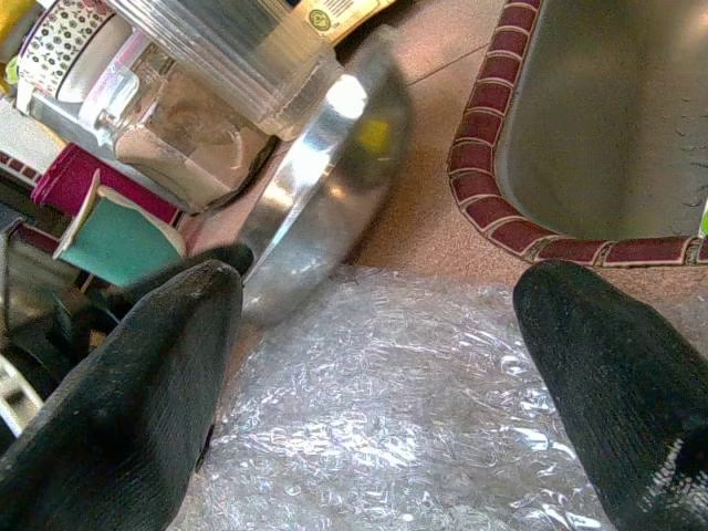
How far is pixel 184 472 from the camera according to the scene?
0.07 metres

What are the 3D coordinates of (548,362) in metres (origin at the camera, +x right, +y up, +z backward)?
(0.038, -0.020, -0.086)

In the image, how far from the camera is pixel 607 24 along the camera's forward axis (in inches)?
10.71

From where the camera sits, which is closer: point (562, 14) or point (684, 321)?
point (684, 321)

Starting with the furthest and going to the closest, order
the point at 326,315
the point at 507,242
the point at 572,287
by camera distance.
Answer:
the point at 326,315, the point at 507,242, the point at 572,287

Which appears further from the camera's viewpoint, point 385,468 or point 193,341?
point 385,468

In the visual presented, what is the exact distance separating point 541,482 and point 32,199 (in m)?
0.71

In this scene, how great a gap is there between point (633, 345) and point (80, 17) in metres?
0.42

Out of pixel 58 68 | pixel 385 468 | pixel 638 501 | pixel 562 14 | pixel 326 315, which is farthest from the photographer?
pixel 58 68

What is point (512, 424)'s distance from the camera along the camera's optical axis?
0.09 meters

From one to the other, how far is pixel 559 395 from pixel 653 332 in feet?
0.07

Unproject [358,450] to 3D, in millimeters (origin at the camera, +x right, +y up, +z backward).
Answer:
(2, -52, -121)

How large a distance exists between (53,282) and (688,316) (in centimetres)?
62.7

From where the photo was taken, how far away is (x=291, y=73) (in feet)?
1.19

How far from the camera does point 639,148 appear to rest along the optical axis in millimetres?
272

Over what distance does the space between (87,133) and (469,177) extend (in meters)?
0.42

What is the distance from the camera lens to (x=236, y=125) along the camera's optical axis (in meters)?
0.40

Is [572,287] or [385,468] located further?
[385,468]

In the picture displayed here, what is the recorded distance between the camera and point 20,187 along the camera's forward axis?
661mm

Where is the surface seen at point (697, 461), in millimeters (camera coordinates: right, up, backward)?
(42, -24, -53)

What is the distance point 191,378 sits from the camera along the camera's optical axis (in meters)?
0.07

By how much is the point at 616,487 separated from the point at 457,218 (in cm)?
11.6

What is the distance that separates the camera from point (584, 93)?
0.809ft
